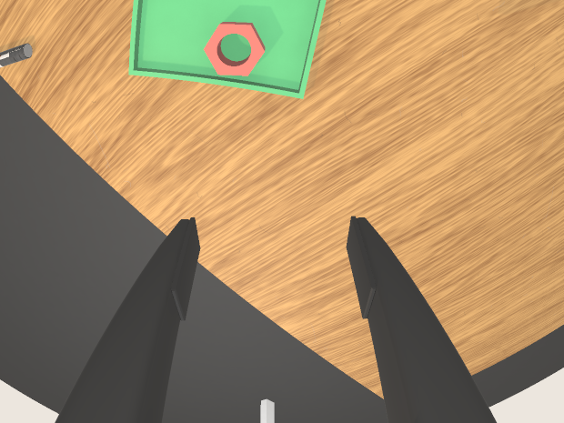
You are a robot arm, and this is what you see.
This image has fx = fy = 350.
- depth from camera for the battery near 10,56
- 223 mm
- Say which is more distant from the camera: the spot at pixel 500,192 or the tray near 195,18.
- the spot at pixel 500,192
- Could you estimate how much farther the spot at pixel 267,358 is from the camera than the nut near 230,65?
- 1954 mm
- Tell me how far into the scene the spot at pixel 525,34 sits, measured from the camera.
- 236 mm
- Report the depth value at the spot at pixel 348,132.
- 297 mm
- Estimate the distance from the camera to the spot at pixel 315,25.
- 231 mm
- Judging by depth only, is the spot at pixel 21,269 nearer to the viewer than the spot at pixel 430,243?
- no
- How far does the spot at pixel 267,358 sit from the battery near 10,56?
- 2272 mm
